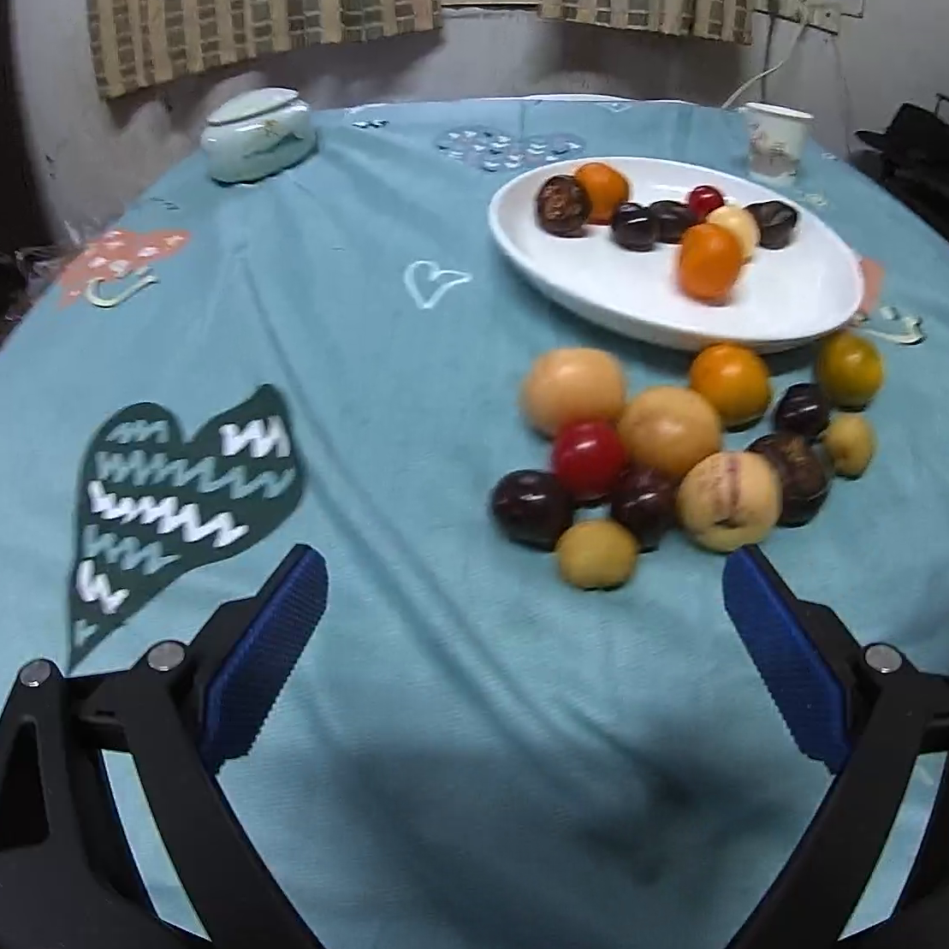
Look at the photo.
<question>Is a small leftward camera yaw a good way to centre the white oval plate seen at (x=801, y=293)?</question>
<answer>no</answer>
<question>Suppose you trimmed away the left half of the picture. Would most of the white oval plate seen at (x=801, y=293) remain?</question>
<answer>yes</answer>
